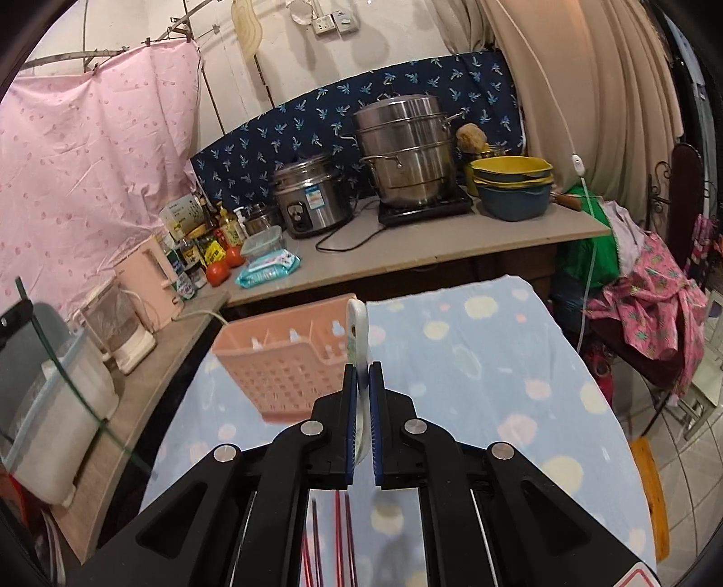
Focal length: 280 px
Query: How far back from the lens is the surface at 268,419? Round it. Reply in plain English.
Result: The distance from the camera to the surface at 268,419 is 38 cm.
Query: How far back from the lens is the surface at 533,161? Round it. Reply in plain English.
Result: The distance from the camera to the surface at 533,161 is 63 cm.
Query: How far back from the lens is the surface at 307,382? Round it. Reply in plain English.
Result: The distance from the camera to the surface at 307,382 is 32 cm.
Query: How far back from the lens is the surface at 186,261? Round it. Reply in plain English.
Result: The distance from the camera to the surface at 186,261 is 93 cm.
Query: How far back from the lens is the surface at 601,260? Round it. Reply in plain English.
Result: The distance from the camera to the surface at 601,260 is 61 cm.
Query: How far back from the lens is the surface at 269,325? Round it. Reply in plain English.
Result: The distance from the camera to the surface at 269,325 is 35 cm.
